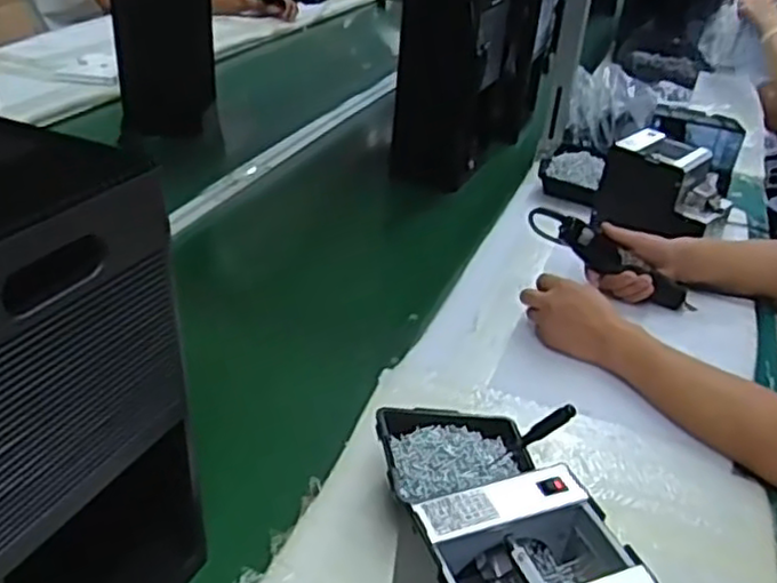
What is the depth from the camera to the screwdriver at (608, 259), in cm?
106.4
